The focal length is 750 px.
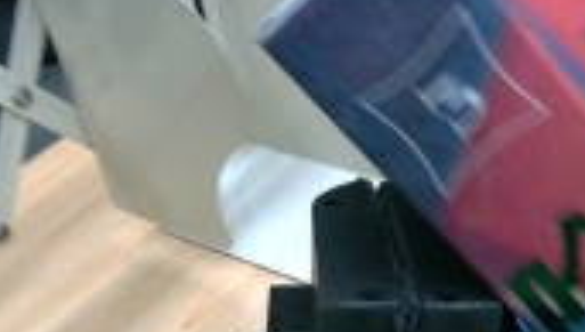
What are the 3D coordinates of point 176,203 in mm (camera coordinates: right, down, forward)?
(-53, 18, 346)

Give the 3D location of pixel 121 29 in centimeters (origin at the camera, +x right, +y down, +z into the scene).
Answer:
(-6.5, -5.1, 29.5)

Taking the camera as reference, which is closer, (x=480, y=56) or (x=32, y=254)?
(x=480, y=56)

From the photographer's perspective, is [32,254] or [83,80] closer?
[83,80]

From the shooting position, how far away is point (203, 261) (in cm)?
37.2

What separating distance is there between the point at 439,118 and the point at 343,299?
2.3 centimetres

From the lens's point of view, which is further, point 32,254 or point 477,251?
point 32,254

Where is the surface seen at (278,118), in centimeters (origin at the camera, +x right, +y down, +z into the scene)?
(-0.7, -2.5, 42.1)

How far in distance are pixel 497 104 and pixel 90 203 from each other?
0.37m

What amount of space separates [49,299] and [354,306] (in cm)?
31.3

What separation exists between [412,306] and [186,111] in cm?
23.0

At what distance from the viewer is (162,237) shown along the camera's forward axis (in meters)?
0.39

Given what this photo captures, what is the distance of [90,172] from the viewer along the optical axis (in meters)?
0.45

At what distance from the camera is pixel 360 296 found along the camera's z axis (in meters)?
0.09

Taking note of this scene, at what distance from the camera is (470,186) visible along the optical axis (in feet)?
0.28

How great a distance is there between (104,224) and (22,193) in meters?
0.07

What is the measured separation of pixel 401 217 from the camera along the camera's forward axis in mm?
106

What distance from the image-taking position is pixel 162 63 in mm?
292

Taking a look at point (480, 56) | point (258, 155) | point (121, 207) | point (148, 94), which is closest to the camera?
point (480, 56)

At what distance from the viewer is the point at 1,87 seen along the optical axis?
12.37 inches

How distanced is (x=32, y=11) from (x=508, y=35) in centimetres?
27.7

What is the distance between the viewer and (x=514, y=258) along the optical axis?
0.275 feet

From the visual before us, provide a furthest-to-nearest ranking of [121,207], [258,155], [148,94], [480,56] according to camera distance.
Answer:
[258,155], [121,207], [148,94], [480,56]
